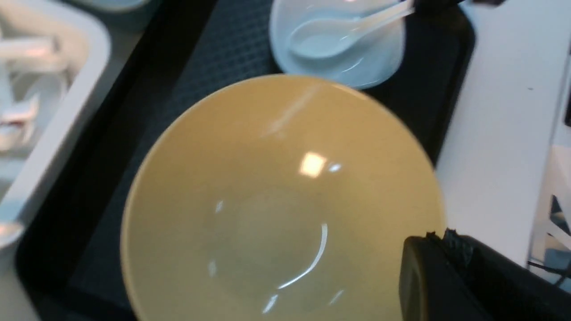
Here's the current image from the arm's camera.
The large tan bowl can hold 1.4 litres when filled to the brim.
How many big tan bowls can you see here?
There is one big tan bowl.

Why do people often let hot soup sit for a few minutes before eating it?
They let it cool so that it doesn't burn their mouth.

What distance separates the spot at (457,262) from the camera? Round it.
4 inches.

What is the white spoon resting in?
A small whitish bowl

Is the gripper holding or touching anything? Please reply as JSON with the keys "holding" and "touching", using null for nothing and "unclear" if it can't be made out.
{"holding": null, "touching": "unclear"}

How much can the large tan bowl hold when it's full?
The large tan bowl can hold 1.4 litres.

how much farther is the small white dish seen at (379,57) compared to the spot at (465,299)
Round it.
13 inches.

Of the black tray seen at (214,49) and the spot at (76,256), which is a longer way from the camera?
The black tray seen at (214,49).

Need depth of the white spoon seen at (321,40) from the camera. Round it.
16 inches.

